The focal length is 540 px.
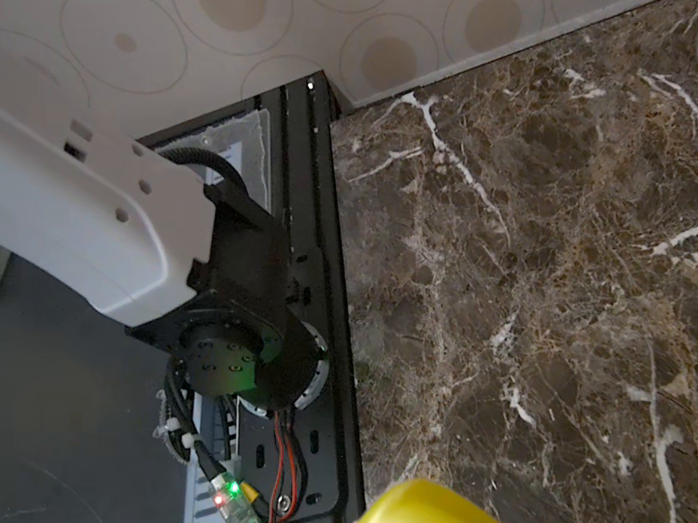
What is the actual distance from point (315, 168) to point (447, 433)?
0.269 m

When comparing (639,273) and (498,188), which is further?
(498,188)

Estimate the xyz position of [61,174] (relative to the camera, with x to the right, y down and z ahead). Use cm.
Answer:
(-10.8, -2.9, 22.7)

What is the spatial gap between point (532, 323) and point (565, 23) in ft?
1.129

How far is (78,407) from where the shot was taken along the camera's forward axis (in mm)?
461

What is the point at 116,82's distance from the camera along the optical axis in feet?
1.906

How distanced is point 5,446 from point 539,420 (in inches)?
16.84

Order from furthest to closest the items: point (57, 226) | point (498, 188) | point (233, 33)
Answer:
point (233, 33)
point (498, 188)
point (57, 226)

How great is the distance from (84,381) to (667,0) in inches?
22.86

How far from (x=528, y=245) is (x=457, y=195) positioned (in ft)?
0.248

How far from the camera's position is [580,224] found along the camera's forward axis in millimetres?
375

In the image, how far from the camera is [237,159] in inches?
21.62

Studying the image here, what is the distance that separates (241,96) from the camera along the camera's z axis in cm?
59.9

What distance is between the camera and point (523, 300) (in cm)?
36.1

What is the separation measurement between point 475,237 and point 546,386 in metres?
0.125

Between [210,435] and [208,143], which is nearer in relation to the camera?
[210,435]

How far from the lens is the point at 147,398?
17.24 inches

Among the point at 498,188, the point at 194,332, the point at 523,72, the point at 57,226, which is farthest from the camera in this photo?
the point at 523,72

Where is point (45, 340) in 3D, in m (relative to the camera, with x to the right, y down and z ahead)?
(-0.267, 0.069, 0.517)

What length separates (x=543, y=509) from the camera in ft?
0.941

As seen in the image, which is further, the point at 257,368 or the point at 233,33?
the point at 233,33

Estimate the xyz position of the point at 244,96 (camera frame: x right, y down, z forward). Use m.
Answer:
(-0.103, -0.158, 0.600)

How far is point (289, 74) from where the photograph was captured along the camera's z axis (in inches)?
22.94
